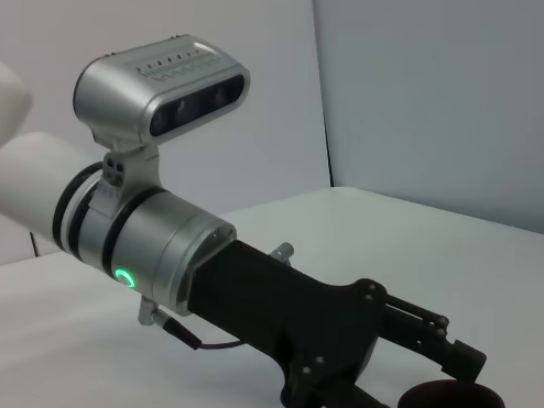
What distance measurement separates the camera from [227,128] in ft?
2.843

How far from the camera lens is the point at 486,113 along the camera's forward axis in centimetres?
67.8

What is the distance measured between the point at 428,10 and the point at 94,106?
50.0 cm

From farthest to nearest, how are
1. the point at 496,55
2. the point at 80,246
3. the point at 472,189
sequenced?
1. the point at 472,189
2. the point at 496,55
3. the point at 80,246

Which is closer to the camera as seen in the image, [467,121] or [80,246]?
[80,246]

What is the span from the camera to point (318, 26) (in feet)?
2.930

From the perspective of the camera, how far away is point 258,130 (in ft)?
2.912

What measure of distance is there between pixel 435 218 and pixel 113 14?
430mm

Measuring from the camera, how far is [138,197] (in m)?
0.347

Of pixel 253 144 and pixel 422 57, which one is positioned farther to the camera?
pixel 253 144

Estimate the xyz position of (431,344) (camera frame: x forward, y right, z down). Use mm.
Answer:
(343, 83, 74)

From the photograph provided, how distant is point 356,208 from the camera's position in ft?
2.704

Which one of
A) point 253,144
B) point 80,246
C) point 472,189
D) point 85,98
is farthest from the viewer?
point 253,144

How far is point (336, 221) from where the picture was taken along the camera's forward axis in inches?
30.50

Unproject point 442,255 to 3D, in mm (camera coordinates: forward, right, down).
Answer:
(613, 158, 48)

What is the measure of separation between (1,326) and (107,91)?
0.365 metres

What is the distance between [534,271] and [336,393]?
1.029 feet

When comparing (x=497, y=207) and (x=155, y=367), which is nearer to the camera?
(x=155, y=367)

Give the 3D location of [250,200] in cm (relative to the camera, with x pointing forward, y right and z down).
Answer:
(90.1, -2.9, -0.4)

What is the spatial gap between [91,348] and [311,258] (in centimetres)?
23.0

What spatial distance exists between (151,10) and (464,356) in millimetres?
600

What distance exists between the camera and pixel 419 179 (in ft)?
2.620

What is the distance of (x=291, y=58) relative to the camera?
888 millimetres
